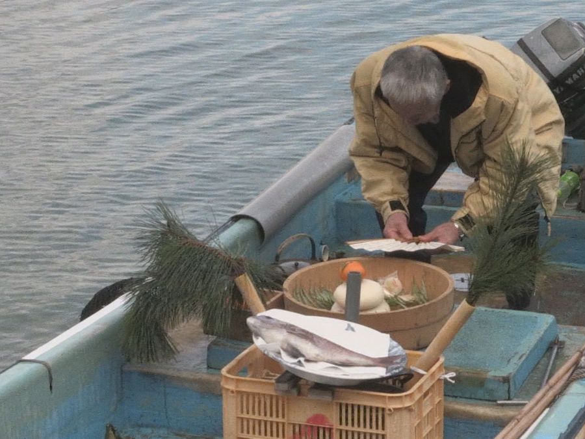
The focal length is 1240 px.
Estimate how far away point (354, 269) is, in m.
3.882
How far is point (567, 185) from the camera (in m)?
5.797
